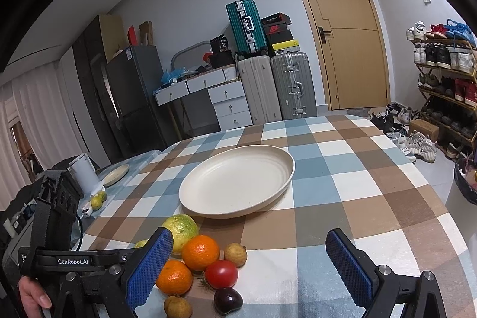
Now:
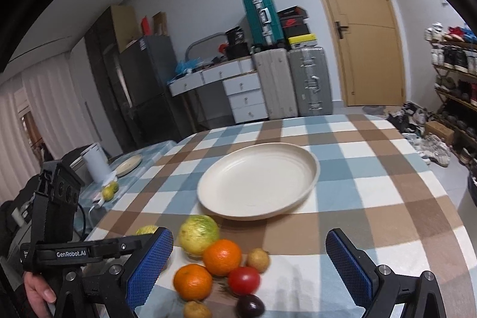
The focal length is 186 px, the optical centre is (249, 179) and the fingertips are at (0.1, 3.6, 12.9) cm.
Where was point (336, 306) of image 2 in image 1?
[315, 297]
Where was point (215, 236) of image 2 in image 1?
[193, 233]
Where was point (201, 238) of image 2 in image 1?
[180, 235]
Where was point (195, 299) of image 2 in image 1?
[175, 294]
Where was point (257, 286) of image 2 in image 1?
[234, 279]
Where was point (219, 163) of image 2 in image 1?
[199, 166]
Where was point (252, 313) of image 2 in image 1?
[230, 305]
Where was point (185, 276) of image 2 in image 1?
[165, 271]
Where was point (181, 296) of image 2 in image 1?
[162, 291]
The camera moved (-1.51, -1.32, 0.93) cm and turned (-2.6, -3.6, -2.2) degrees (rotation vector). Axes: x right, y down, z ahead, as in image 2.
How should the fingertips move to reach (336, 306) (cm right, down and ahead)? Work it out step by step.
Same point in image 1: (315, 297)
Lens distortion: too large to triangulate
Depth: about 12.7 cm
Right of the camera: about 8.0 cm
Down from the camera: about 11.6 cm
Offset = (right, down, depth) - fingertips = (8.0, 11.6, 12.7) - (0.1, 3.6, 12.9) = (7.9, 8.0, -0.2) cm
Between the fingers? no
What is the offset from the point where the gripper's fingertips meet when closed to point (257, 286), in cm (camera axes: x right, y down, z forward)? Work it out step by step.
Same point in image 1: (234, 279)
Lens distortion: too large to triangulate
Depth: about 15.3 cm
Right of the camera: about 0.7 cm
Down from the camera: about 10.0 cm
Offset = (right, down, depth) - fingertips = (0.7, 10.0, 15.3) - (0.1, 3.6, 12.9) = (0.6, 6.4, 2.4) cm
Between the fingers? no
